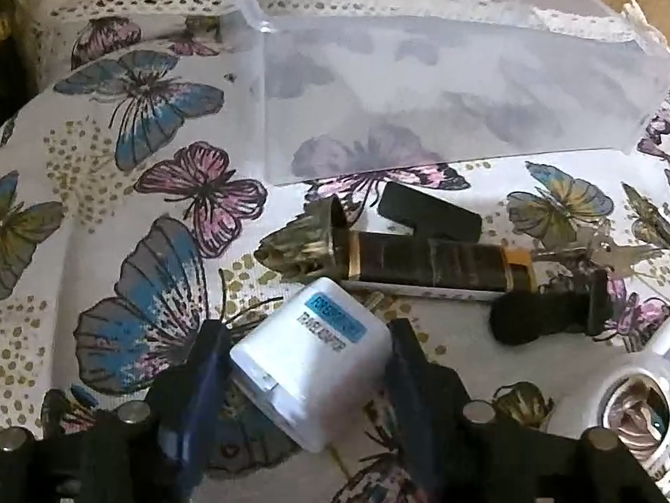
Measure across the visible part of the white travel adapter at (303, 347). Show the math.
Actual size ≈ 3.4 cm
Edge pixels: (271, 315), (362, 406)
Size in the image = √((362 − 271)² + (406 − 315)²) = 129 px
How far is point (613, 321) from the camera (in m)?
0.14
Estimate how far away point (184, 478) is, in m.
0.06
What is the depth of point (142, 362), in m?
0.12
